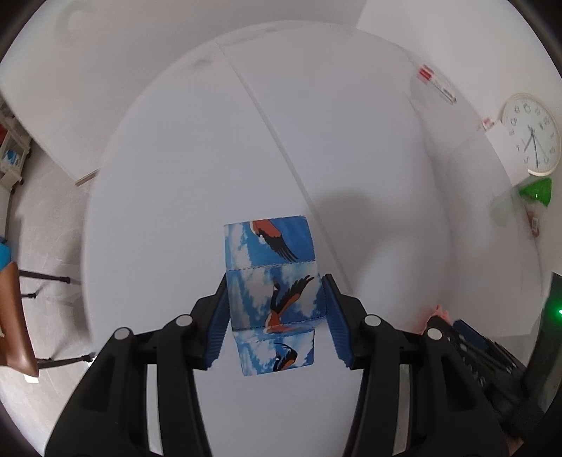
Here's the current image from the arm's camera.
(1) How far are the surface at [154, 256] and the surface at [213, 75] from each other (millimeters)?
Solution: around 255mm
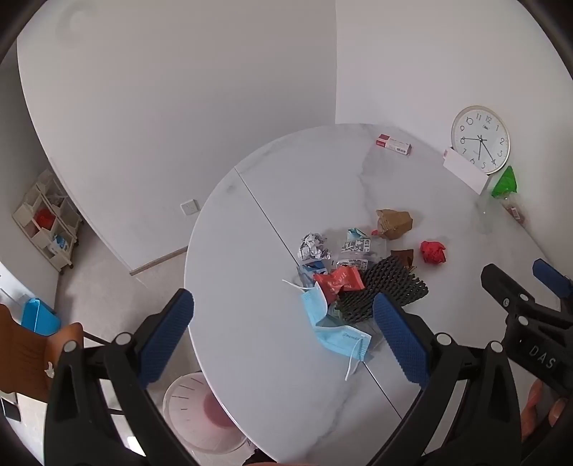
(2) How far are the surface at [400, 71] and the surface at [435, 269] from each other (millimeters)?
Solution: around 901mm
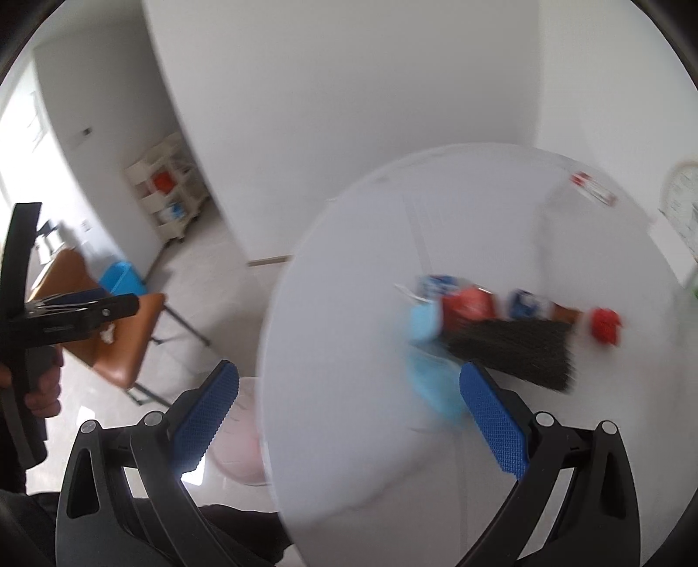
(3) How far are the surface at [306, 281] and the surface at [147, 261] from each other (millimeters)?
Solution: around 2154mm
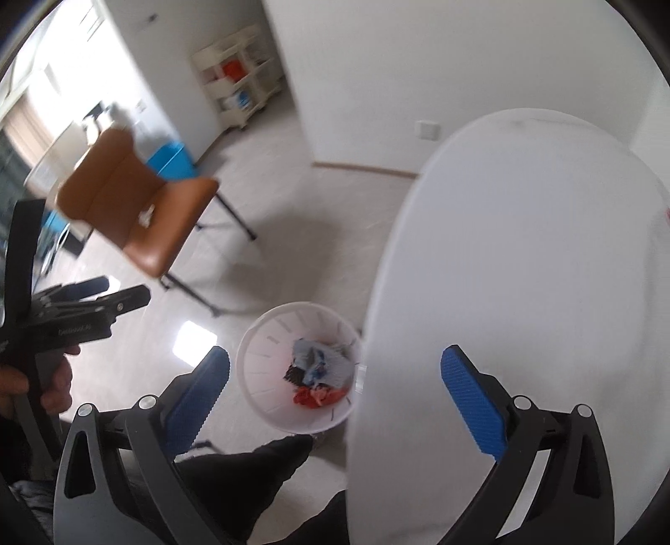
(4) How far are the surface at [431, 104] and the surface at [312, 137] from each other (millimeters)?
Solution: around 669mm
